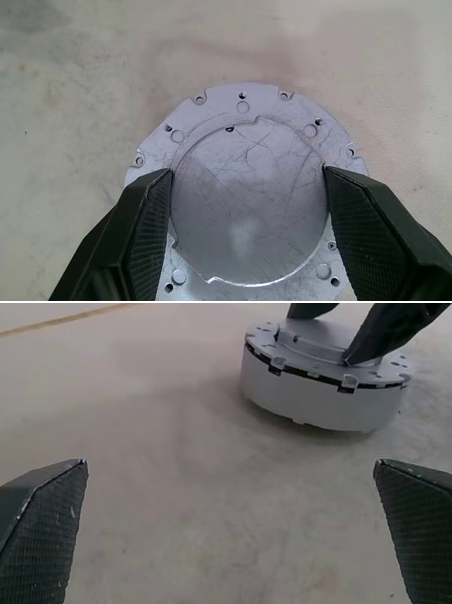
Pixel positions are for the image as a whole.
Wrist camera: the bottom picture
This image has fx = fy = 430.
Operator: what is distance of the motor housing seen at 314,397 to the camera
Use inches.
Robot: 8.5 inches
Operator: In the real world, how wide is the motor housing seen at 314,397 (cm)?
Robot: 8.9 centimeters
